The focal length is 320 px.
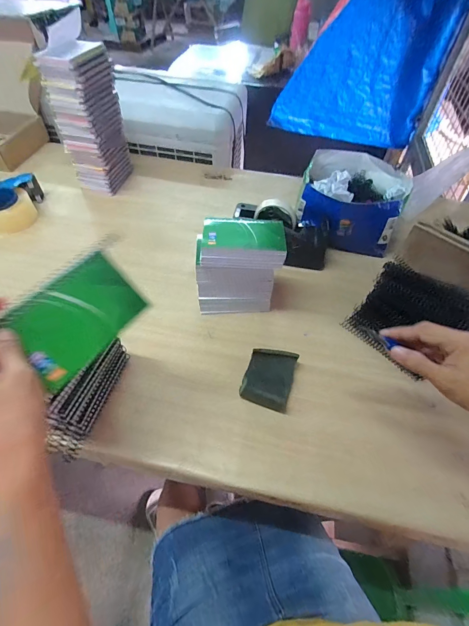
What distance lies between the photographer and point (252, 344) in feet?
1.847

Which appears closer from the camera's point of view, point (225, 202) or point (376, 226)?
point (376, 226)

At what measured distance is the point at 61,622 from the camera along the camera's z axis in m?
0.230

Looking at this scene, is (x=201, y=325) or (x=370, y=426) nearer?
(x=370, y=426)

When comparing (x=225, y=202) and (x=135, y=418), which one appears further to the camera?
(x=225, y=202)

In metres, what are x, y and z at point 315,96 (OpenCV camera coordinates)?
(0.459, -1.223, 1.780)

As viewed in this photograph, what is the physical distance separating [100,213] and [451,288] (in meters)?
0.796

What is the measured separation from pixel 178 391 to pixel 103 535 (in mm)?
1008

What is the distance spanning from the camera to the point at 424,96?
169.7 centimetres

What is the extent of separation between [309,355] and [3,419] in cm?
44.3

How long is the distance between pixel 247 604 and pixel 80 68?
3.338ft

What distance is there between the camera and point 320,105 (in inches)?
72.10

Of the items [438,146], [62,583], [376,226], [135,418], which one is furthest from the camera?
[438,146]

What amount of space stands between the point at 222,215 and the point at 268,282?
13.12 inches

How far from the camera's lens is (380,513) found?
0.406 meters

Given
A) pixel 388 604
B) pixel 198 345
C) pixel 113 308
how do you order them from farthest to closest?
pixel 388 604, pixel 198 345, pixel 113 308

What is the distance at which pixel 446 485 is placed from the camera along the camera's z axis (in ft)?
1.427

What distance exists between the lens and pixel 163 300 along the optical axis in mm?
616

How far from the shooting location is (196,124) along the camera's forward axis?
3.052 feet

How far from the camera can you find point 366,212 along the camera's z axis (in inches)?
25.07

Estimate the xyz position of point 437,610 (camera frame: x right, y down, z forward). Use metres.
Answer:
(0.535, 0.784, 0.831)

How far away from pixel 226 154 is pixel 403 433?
0.897 metres

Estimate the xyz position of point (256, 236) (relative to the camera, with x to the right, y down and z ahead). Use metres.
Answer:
(0.035, -0.122, 0.503)
